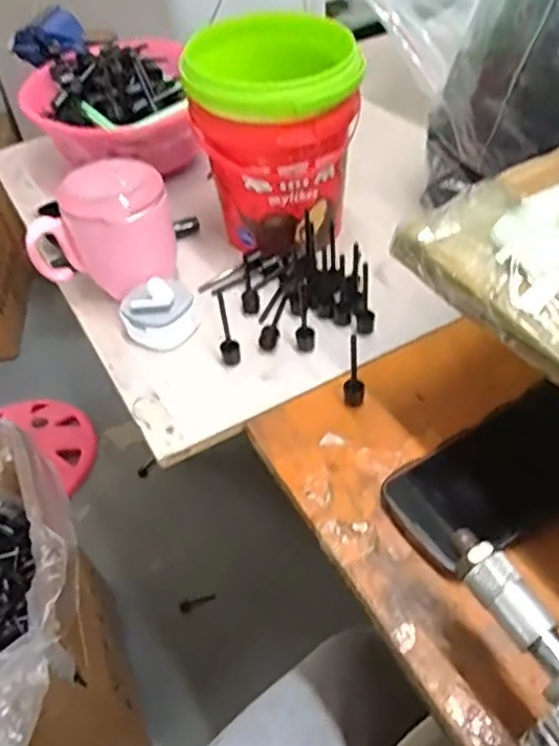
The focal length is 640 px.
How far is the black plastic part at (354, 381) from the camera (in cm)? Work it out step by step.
Opposite edges: (353, 332), (353, 408)
Actual span ≈ 5.3 cm
Apparent span = 408 − 332 = 76 px
Depth = focal length × actual span ÷ apparent span = 640 × 5.3 ÷ 76 = 44.6 cm
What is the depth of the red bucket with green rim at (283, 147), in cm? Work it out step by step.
Opposite edges: (266, 11), (266, 245)
Actual span ≈ 19.7 cm
Apparent span = 245 − 11 = 234 px
Depth = focal length × actual span ÷ apparent span = 640 × 19.7 ÷ 234 = 53.9 cm
